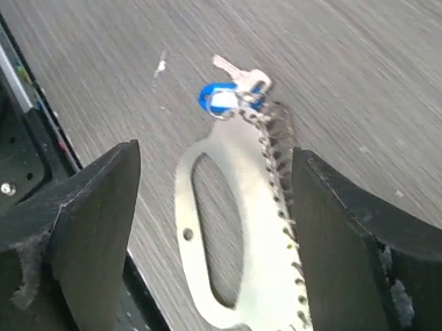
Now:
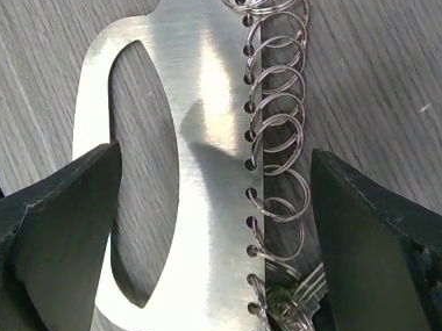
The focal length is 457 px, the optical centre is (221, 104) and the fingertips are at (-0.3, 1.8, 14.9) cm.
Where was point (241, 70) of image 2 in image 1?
[260, 151]
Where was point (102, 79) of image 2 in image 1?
[187, 179]
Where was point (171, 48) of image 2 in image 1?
[222, 151]
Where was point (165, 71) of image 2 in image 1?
[221, 164]
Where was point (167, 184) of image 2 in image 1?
[235, 231]
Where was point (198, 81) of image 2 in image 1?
[239, 164]
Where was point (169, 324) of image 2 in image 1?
[251, 313]
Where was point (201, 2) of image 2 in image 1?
[233, 124]
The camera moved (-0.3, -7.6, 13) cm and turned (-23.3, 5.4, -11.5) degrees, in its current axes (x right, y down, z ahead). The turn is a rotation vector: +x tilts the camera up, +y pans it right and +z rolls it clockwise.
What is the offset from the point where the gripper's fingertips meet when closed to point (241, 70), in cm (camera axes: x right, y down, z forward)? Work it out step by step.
Match in image 1: (260, 151)
Lens distortion: small
With the camera's turn undone = (260, 151) rotated by (23.3, -5.4, 11.5) degrees = (226, -35)
Shift in y = -35 - 70 = -105 px
Pixels from centre = -35 - 104 = -139 px
Depth = (focal length * move down - pixels from centre * move ahead) / shift = (457 * (-7.6) - (-139) * 13) / (-105) = (-3473.2 - (-1807)) / (-105) = -1666.2 / (-105) = 15.9 cm
Right of the camera = (x - centre x) * depth / focal length = (241 - 221) * 15.9 / 457 = 0.7 cm
Down from the camera = (y - centre y) * depth / focal length = (70 - 104) * 15.9 / 457 = -1.2 cm
From the fingertips = (right, down, depth) - fingertips = (0.7, -1.2, 15.9) - (-0.3, 1.8, 14.9) = (1.0, -3.0, 1.0) cm
Would the fingertips close on that exact spot? no
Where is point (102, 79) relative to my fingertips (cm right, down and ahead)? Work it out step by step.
Match in image 1: (187, 179)
Lens distortion: small
With the camera's turn undone = (187, 179) rotated by (23.3, -5.4, 11.5) degrees = (146, -22)
Shift in y = -22 - 79 = -101 px
Pixels from centre = -22 - 104 = -126 px
Depth = (focal length * move down - pixels from centre * move ahead) / shift = (457 * (-7.6) - (-126) * 13) / (-101) = (-3473.2 - (-1638)) / (-101) = -1835.2 / (-101) = 18.2 cm
Right of the camera = (x - centre x) * depth / focal length = (102 - 221) * 18.2 / 457 = -4.7 cm
Down from the camera = (y - centre y) * depth / focal length = (79 - 104) * 18.2 / 457 = -1.0 cm
From the fingertips = (right, down, depth) - fingertips = (-4.7, -1.0, 18.2) - (-0.3, 1.8, 14.9) = (-4.4, -2.8, 3.3) cm
Would the fingertips close on that exact spot? no
